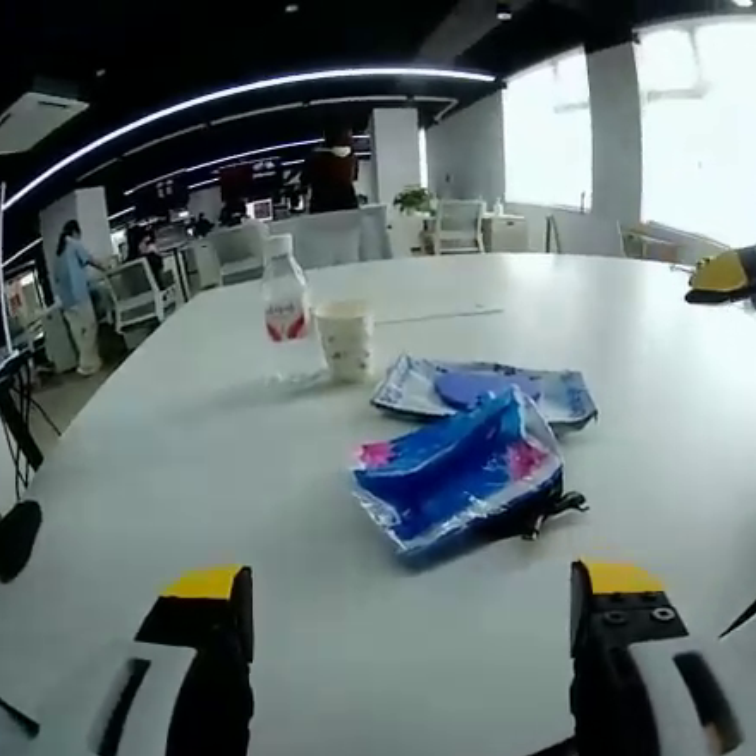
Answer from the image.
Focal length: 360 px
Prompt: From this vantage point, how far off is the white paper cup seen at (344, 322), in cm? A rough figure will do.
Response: about 37 cm

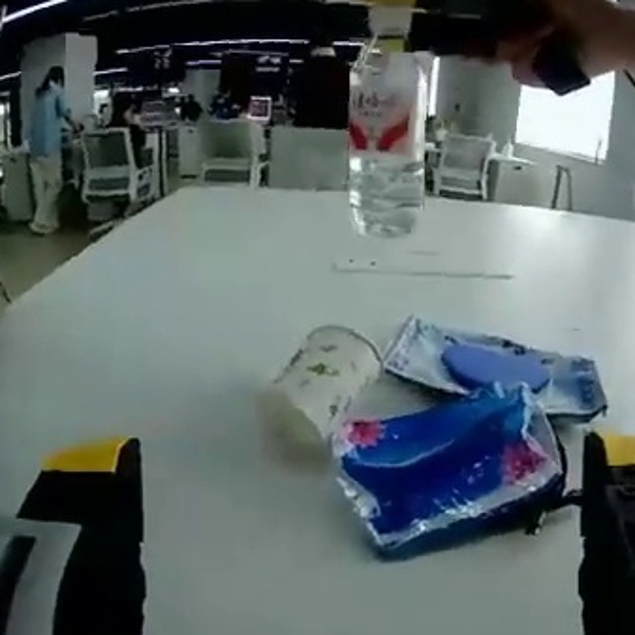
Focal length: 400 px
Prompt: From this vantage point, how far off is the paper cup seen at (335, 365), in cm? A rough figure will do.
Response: about 27 cm

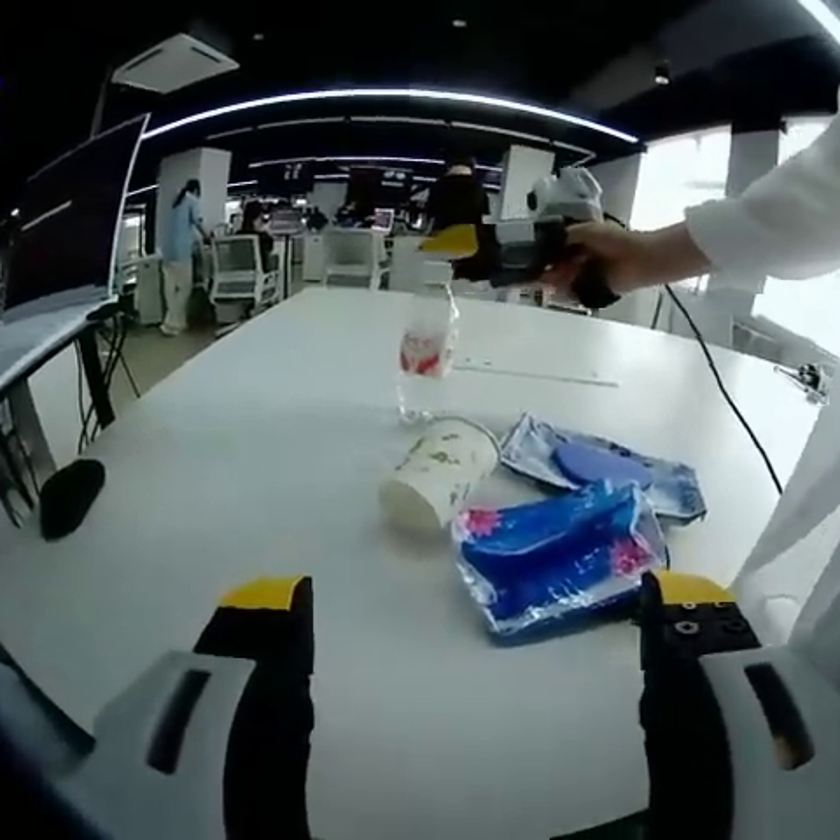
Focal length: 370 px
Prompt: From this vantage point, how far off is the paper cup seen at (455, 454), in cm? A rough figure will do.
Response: about 28 cm

